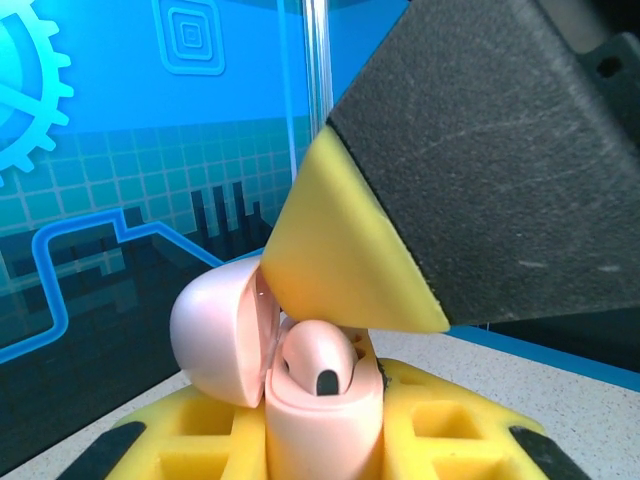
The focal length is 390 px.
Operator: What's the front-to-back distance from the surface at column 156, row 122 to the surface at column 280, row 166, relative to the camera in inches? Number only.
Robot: 8.1
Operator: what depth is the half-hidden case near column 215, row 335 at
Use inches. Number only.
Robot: 2.4
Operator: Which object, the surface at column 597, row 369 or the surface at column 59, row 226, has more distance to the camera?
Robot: surface at column 597, row 369
